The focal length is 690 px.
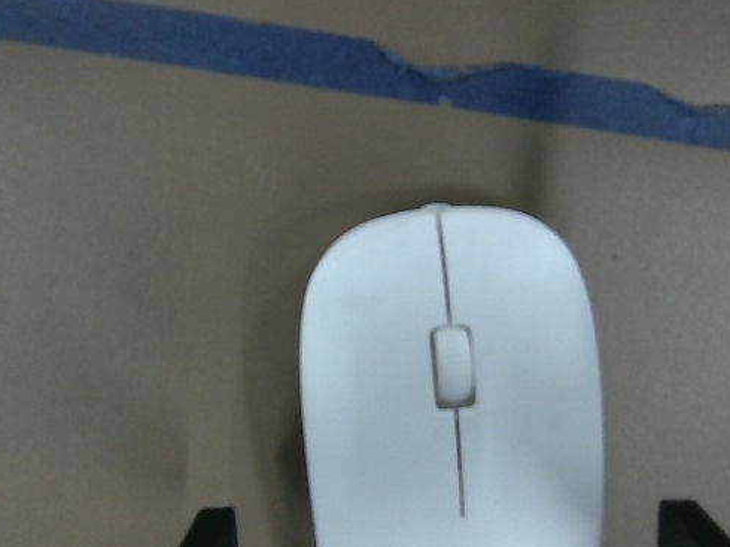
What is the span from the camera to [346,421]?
12.6 cm

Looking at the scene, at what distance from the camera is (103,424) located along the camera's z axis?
15.3cm

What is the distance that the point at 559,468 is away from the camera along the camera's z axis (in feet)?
0.42

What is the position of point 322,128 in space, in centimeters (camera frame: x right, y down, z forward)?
(-0.8, -2.8, 13.3)

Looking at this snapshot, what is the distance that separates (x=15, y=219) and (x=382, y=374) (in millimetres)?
78

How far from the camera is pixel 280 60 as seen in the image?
0.13 metres

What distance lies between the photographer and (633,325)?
146 mm

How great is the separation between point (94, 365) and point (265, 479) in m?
0.04

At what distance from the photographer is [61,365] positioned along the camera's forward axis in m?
0.15

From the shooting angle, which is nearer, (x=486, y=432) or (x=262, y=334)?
(x=486, y=432)

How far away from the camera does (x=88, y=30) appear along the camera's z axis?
0.13 meters

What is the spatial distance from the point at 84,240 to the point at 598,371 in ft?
0.34

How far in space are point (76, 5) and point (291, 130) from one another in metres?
0.04

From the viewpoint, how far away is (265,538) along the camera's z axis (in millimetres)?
163

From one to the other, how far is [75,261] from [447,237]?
7.5cm

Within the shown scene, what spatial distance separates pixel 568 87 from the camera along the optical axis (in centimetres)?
13.1

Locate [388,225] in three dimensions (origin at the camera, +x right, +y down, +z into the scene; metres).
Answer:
(0.004, -0.009, 0.124)

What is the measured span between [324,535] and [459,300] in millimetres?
52

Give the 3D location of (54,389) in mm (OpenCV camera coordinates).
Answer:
(-66, 25, 150)
